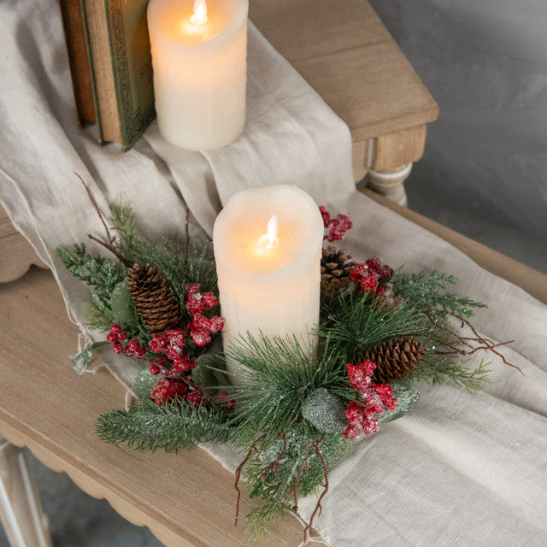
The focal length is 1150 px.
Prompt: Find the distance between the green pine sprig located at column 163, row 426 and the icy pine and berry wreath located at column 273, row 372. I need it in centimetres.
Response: 9.0 cm

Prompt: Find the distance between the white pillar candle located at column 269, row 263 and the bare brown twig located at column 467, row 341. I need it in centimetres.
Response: 21.5 cm

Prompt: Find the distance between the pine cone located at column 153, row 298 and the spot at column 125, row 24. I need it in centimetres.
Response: 21.6 cm

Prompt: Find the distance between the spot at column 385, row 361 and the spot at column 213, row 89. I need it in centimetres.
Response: 25.9 cm

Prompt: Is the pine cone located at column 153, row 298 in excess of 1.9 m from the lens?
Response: no

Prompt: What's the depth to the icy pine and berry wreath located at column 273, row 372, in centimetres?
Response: 79.2 cm

